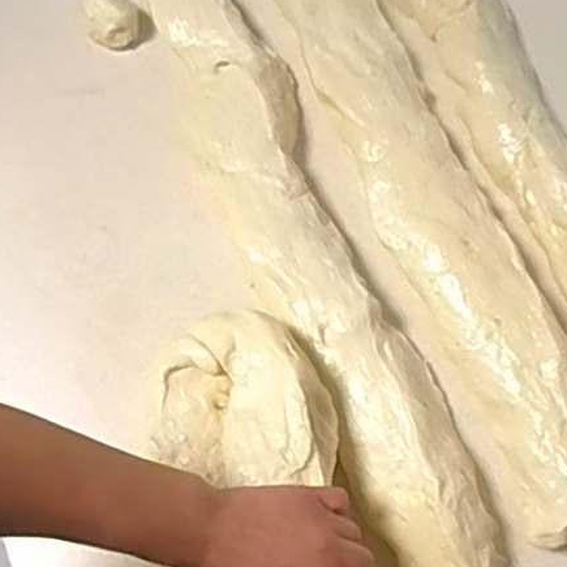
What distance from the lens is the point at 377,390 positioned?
0.577 meters

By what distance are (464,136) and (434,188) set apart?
99 mm

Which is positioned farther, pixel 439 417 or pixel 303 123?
pixel 303 123

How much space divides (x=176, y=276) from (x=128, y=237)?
0.196 ft

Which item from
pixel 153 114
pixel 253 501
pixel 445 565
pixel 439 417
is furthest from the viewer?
pixel 153 114

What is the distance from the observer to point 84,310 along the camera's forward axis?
655mm

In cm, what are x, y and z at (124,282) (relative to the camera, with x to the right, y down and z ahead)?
(-13.8, 0.0, 66.6)

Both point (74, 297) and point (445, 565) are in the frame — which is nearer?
point (445, 565)

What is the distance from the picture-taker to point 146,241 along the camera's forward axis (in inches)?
26.66

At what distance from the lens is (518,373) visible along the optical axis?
58.4 cm

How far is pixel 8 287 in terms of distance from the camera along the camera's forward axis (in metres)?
0.664

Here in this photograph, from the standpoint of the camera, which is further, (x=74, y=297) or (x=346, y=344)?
(x=74, y=297)

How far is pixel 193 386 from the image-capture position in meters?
0.568

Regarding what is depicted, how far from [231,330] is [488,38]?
36.6 centimetres

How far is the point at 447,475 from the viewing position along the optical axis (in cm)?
54.0

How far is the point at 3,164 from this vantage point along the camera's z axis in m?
0.724

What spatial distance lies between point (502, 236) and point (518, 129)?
0.331ft

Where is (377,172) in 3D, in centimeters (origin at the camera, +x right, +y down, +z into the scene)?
(8.3, -9.6, 67.4)

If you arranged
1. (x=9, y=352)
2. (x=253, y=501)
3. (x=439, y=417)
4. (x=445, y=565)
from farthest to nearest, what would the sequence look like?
(x=9, y=352) > (x=439, y=417) > (x=445, y=565) > (x=253, y=501)

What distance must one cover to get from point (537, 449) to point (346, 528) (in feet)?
0.581

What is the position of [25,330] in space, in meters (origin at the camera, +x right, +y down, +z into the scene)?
(-0.218, 0.041, 0.647)

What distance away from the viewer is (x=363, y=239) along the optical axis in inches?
26.59

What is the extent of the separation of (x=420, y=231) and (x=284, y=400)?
8.14 inches
